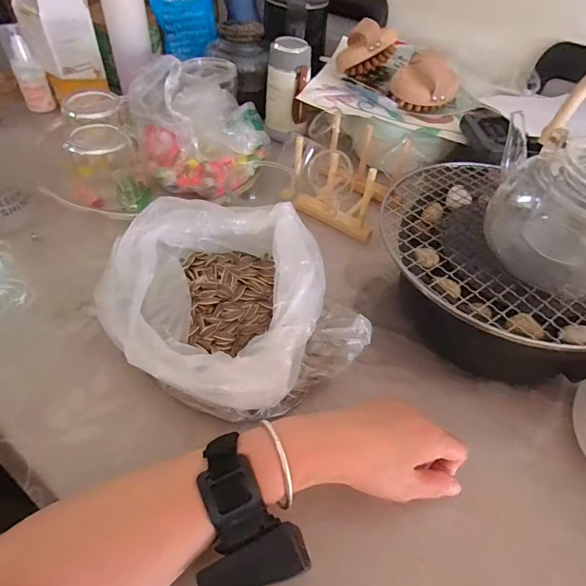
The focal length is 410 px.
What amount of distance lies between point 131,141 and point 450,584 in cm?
57.7

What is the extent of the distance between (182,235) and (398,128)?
36.2 centimetres

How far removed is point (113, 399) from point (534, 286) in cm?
40.3

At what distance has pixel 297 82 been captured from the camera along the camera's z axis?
0.638m

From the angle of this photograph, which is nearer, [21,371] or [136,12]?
[21,371]

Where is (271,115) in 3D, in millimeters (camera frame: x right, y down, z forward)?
(-37, -311, 709)

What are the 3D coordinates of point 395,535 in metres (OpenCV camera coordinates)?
(0.083, 0.196, 0.329)

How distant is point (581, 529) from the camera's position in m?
0.338

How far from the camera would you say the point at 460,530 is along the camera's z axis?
32.9 centimetres

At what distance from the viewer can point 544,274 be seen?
37.6 cm

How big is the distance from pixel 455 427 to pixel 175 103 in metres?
0.486

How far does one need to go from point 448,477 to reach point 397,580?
0.085 meters

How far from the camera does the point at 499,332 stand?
0.342 m

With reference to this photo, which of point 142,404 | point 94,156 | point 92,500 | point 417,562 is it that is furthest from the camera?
point 94,156

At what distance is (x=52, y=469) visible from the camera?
336 millimetres

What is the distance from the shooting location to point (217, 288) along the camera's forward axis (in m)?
0.417

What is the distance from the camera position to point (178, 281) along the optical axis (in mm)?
386

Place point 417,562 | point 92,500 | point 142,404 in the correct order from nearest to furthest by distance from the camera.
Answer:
point 92,500, point 417,562, point 142,404

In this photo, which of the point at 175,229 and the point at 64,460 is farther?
the point at 175,229

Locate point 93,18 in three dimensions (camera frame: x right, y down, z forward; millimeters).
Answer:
(-360, -497, 734)

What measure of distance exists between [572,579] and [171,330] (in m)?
0.374

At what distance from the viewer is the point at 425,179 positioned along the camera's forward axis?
1.611ft

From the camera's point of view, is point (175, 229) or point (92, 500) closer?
point (92, 500)
